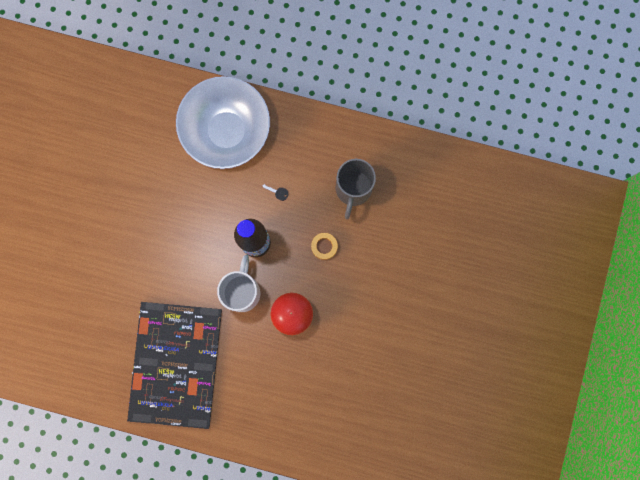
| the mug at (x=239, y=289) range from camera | 1.70 metres |
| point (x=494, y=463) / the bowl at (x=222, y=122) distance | 0.86 metres |
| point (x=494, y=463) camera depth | 1.66 metres |
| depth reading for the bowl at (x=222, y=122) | 1.73 metres |
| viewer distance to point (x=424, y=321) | 1.69 metres |
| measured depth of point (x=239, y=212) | 1.72 metres |
